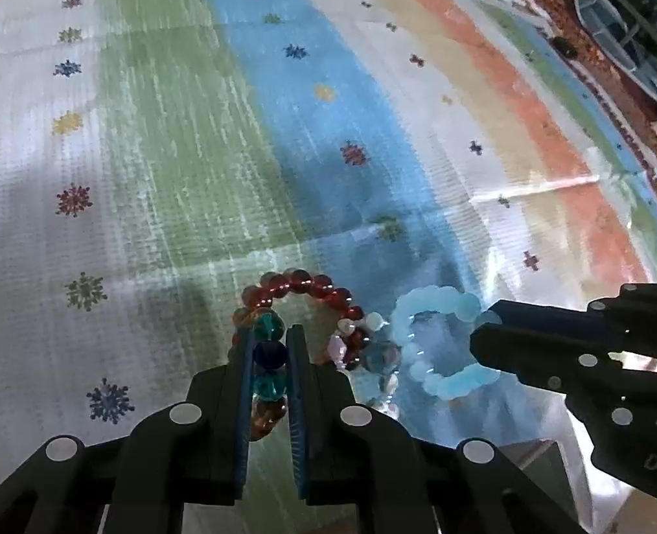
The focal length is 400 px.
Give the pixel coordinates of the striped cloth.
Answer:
(159, 127)

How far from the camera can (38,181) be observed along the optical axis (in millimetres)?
186

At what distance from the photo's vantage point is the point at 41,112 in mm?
201

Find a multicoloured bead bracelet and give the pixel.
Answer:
(269, 357)

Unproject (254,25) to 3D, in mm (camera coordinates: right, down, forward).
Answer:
(-62, -222, 314)

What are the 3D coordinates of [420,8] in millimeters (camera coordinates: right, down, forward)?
(142, -351, 460)

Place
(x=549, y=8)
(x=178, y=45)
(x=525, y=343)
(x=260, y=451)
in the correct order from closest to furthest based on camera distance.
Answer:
(x=525, y=343) → (x=260, y=451) → (x=178, y=45) → (x=549, y=8)

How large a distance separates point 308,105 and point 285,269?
13.8 centimetres

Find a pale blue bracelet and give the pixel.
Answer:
(431, 315)

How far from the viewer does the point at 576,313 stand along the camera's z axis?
0.453 ft

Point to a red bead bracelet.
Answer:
(308, 286)

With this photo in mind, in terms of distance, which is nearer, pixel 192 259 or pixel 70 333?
pixel 70 333

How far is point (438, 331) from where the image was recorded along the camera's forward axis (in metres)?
0.252

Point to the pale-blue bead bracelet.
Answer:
(440, 354)

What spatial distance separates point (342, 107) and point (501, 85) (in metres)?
0.275

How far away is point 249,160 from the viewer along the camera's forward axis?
248mm

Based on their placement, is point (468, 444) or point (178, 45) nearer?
point (468, 444)

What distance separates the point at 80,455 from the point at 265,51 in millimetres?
326

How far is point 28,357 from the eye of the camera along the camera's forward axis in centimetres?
15.2

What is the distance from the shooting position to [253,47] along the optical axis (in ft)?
0.976

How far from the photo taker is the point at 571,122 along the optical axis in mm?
495

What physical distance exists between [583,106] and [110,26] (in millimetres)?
717
